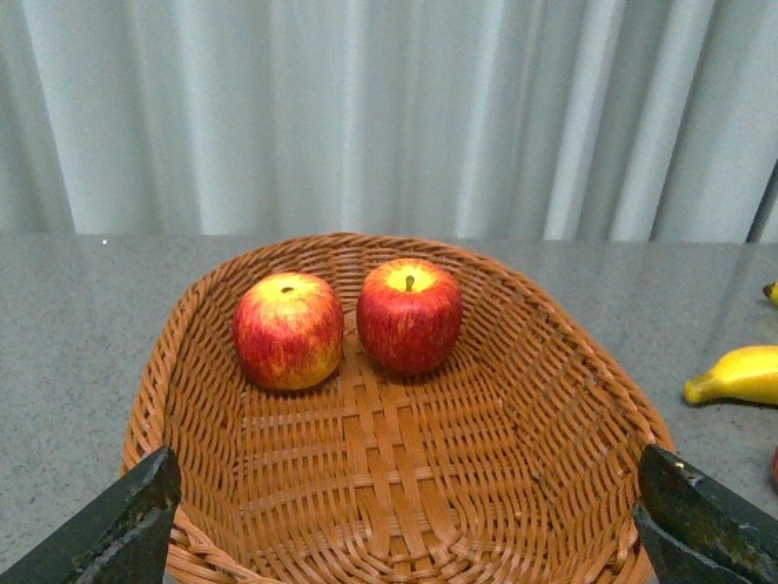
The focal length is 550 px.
**Question:** In the camera image, with column numbers increasing leftward, does the banana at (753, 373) have a smaller or larger column number than the gripper?
A. smaller B. larger
**Answer:** A

**Question:** Which way should the gripper drift, left or right, to bump into the banana?
A. right B. left
**Answer:** A

